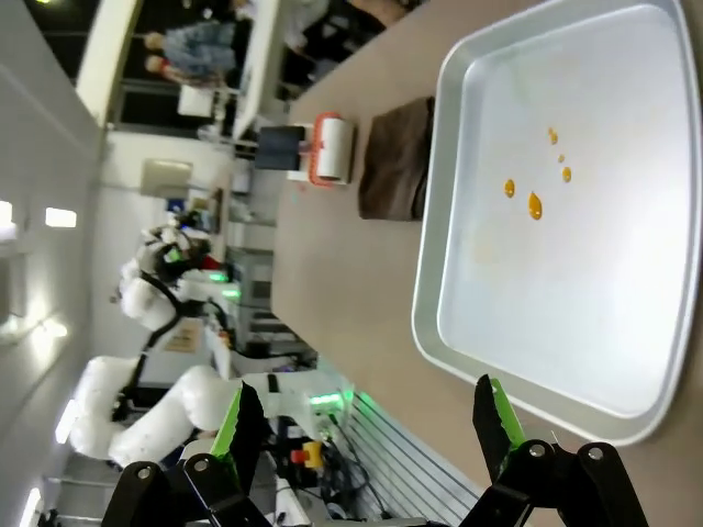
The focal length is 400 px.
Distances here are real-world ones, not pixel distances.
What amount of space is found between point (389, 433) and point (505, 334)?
512mm

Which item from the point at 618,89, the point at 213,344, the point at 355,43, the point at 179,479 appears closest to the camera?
the point at 179,479

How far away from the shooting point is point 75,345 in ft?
13.82

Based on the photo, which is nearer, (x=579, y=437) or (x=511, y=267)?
(x=579, y=437)

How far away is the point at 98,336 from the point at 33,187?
294.6 cm

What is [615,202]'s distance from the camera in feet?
0.84

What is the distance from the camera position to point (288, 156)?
0.70 m

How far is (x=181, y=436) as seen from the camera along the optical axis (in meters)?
0.80

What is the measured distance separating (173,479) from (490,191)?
0.37 metres

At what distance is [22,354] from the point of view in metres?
2.55

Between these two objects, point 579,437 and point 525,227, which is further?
point 525,227

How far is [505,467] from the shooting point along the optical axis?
0.309 ft

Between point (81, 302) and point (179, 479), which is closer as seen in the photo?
point (179, 479)

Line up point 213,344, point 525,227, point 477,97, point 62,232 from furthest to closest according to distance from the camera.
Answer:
1. point 62,232
2. point 213,344
3. point 477,97
4. point 525,227

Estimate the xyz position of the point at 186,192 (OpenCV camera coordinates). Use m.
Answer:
(-2.410, -1.153, 5.424)

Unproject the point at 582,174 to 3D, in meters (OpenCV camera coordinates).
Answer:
(0.189, -0.080, 0.284)

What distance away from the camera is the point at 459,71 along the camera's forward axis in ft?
1.36

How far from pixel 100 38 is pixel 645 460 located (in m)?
6.53

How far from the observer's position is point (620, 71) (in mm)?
241

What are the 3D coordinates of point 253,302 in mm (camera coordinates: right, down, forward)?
(-607, 188, 2414)

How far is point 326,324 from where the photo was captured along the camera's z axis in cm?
75.3

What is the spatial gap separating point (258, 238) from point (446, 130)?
3.92 metres

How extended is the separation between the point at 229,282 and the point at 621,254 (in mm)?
2573
